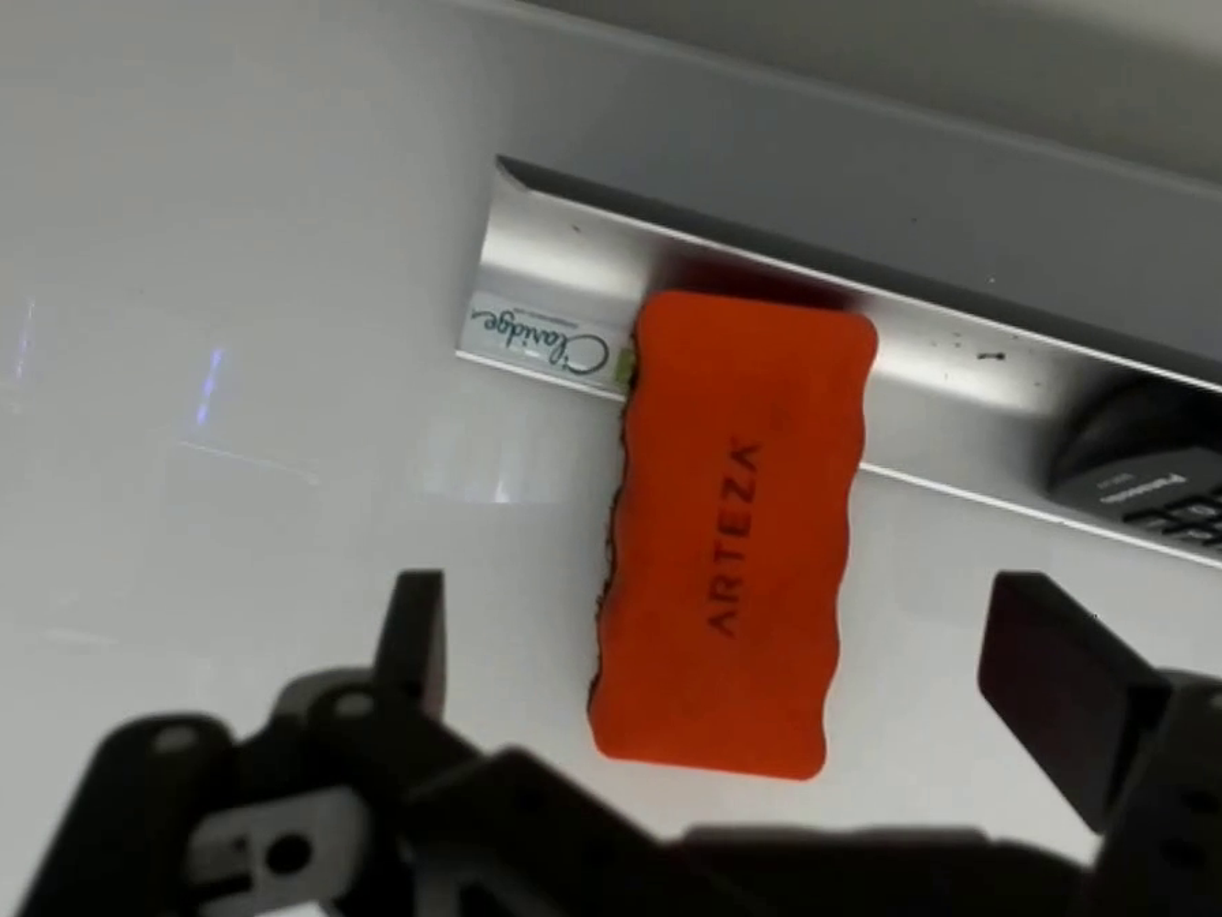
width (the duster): 0.056 meters
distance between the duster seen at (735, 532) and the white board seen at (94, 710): 0.192 meters
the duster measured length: 0.111 meters
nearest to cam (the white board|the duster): The duster
